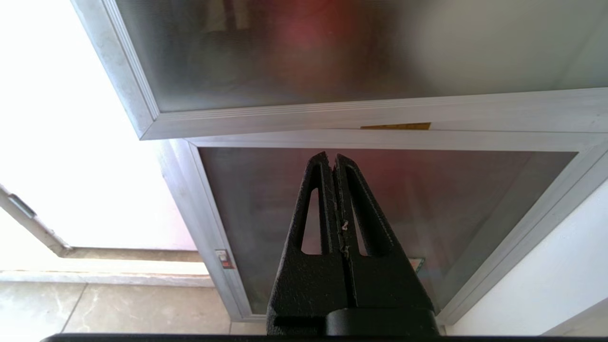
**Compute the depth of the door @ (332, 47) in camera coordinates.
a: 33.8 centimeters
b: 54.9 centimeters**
a

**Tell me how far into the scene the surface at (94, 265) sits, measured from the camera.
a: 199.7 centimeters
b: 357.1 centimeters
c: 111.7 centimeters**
c

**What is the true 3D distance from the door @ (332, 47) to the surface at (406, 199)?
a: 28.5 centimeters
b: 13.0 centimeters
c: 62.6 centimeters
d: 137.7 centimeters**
a

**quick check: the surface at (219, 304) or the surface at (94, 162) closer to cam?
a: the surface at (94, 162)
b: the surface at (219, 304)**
a

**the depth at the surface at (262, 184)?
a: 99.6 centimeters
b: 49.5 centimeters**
b

